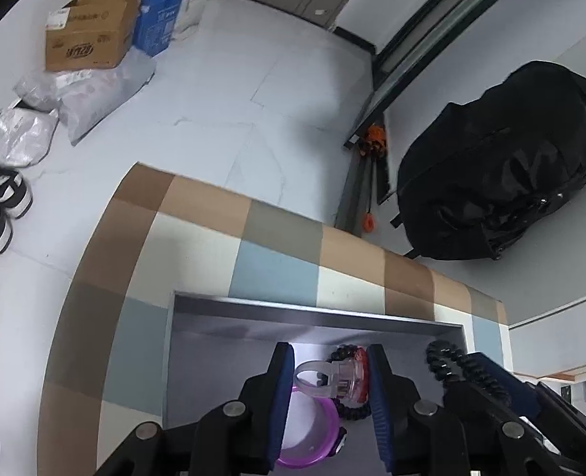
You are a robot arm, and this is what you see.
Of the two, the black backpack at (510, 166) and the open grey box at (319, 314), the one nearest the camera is the open grey box.
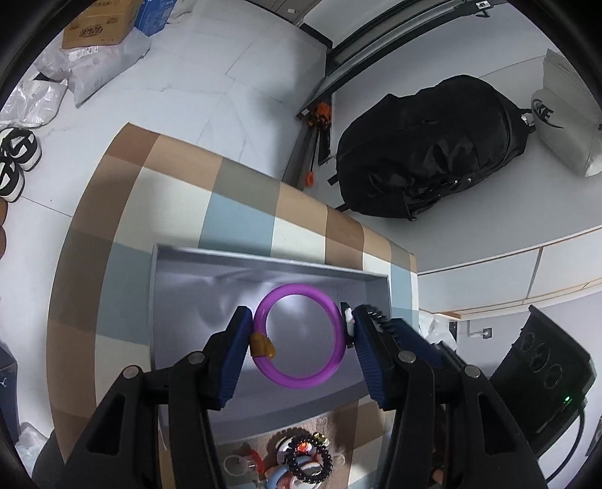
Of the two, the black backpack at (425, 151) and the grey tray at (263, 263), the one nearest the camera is the grey tray.
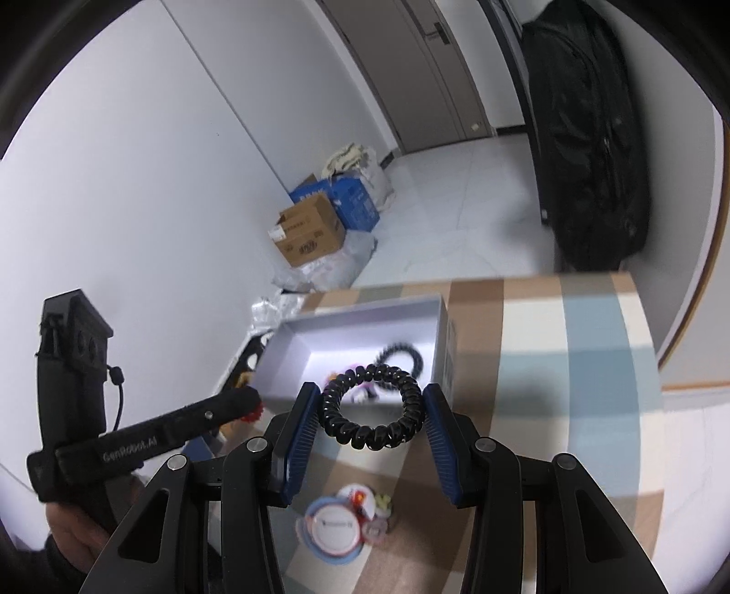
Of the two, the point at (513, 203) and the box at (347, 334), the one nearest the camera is the box at (347, 334).
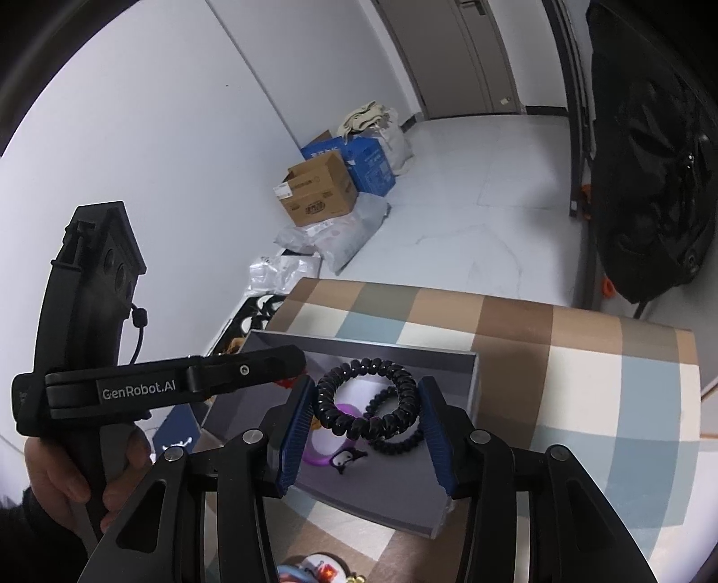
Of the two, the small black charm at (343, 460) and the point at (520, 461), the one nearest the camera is the point at (520, 461).
